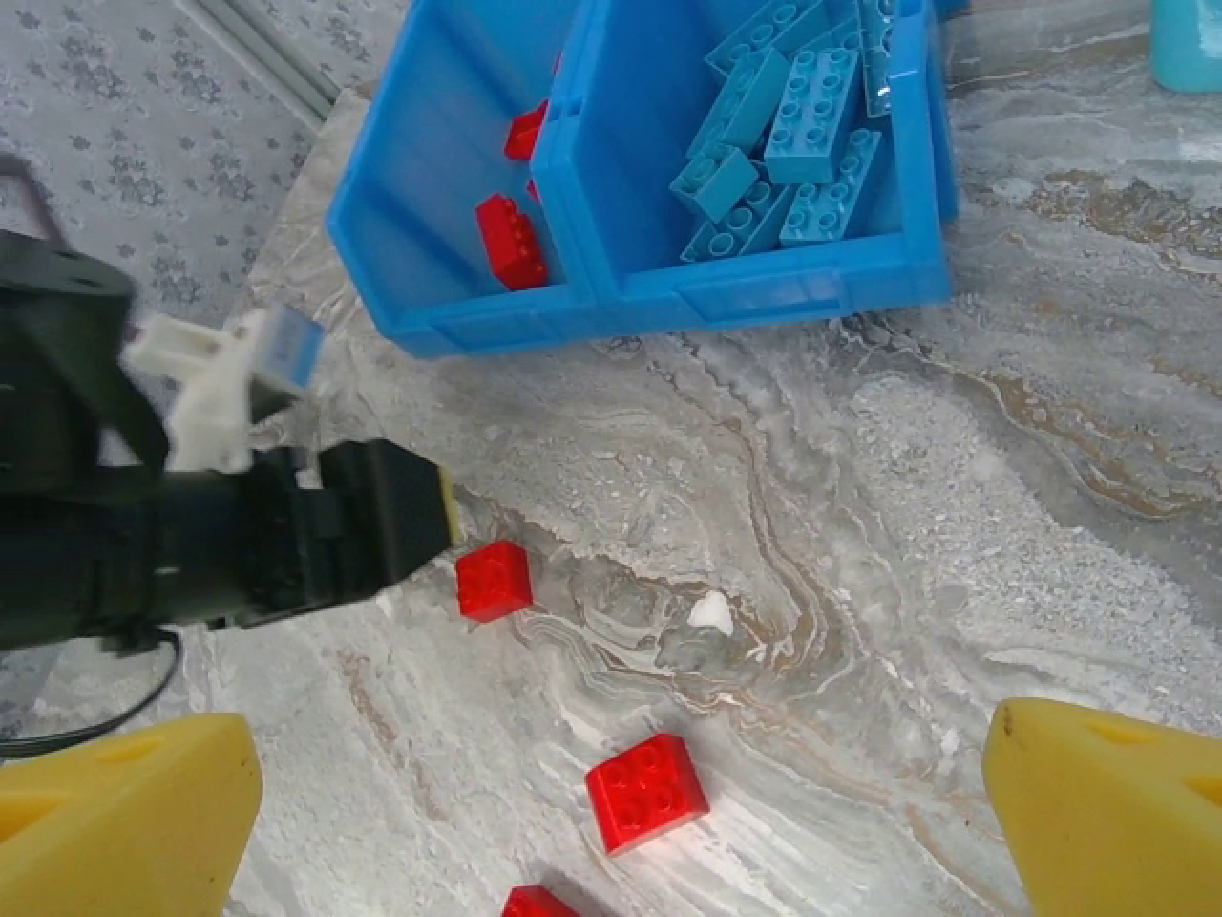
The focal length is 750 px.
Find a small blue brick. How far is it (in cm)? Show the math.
Position in the image: (821, 104)
Edges: (794, 182), (837, 50)
Span in the image = sqrt((837 - 794)^2 + (182 - 50)^2) = 139 px
True span ≈ 6.8 cm
Distance = focal length * true span / span in the image = 750 * 6.8 / 139 = 36.7 cm
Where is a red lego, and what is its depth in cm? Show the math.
Position in the image: (646, 793)
Edges: (596, 813), (693, 769)
Span in the image = sqrt((693 - 596)^2 + (813 - 769)^2) = 107 px
True span ≈ 4.4 cm
Distance = focal length * true span / span in the image = 750 * 4.4 / 107 = 30.8 cm
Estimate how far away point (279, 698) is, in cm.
43.8
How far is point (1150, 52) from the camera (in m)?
0.328
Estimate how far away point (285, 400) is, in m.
0.311
